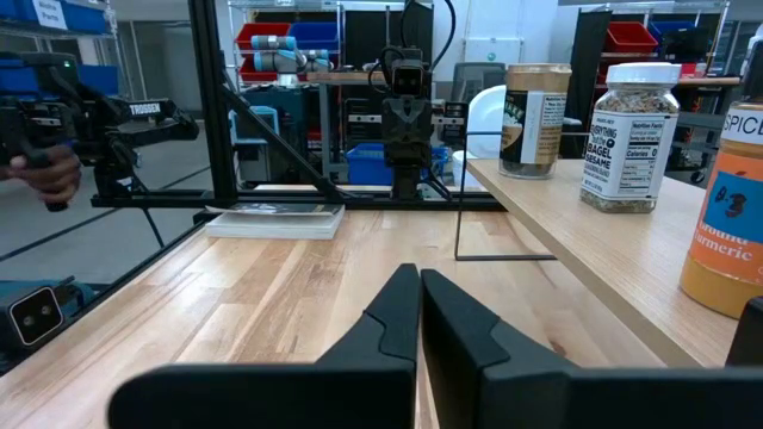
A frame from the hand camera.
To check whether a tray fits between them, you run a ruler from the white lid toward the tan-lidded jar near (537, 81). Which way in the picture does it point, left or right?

left

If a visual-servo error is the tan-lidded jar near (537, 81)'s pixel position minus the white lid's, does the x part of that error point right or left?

left

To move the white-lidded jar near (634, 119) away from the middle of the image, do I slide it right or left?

right

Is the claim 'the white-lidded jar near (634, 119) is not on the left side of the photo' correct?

yes

